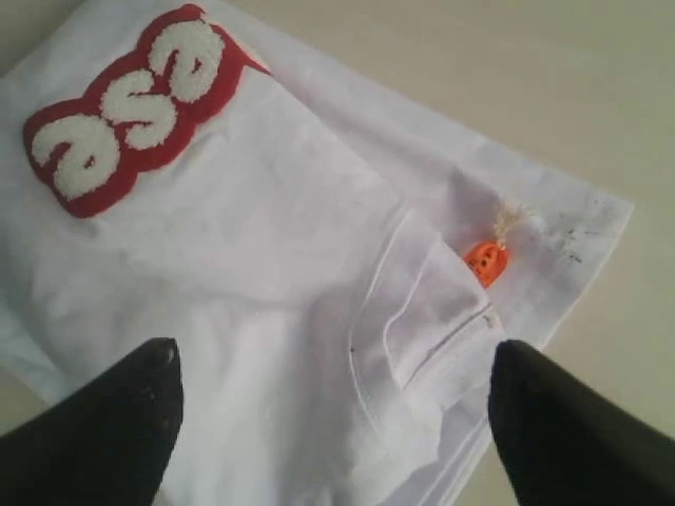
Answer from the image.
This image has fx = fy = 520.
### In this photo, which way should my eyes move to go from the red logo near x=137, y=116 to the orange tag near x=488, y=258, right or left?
right

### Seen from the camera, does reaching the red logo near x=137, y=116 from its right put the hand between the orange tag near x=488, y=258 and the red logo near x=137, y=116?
yes

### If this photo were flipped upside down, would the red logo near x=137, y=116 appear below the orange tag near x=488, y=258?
yes

